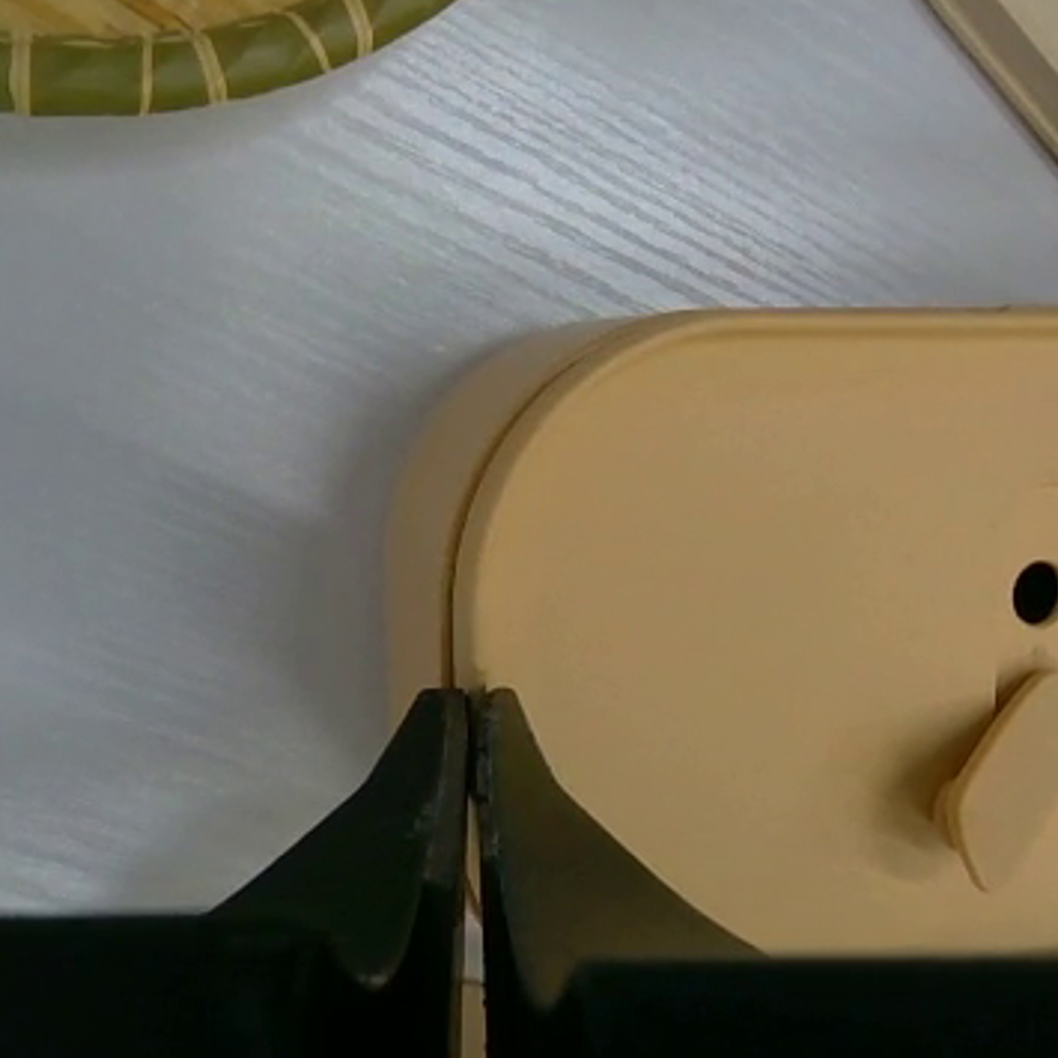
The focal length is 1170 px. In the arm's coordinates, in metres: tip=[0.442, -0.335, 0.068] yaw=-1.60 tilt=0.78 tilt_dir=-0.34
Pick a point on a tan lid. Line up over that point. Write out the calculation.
Tan lid: pixel (931, 630)
Going straight down, the gripper lands at: (389, 649)
Gap right in the picture ≈ 0.068 m
Gap up in the picture ≈ 0.008 m
Picture right, in the arm's axes = (cos(yaw), sin(yaw)) = (cos(-1.60), sin(-1.60)) = (-0.029, -1.000)
Picture up, in the arm's axes = (-sin(yaw), cos(yaw)) = (1.000, -0.029)
Move = gap right · picture right + gap up · picture up = 0.068 · (-0.029, -1.000) + 0.008 · (1.000, -0.029) = (0.006, -0.068) m
Target = tip + move = (0.442, -0.335) + (0.006, -0.068) = (0.448, -0.403) m
Distance to move = √(0.006² + (-0.068)²) = 0.068 m
Lined up to begin with (within 0.02 m)? 0.068 ≥ 0.02, so no
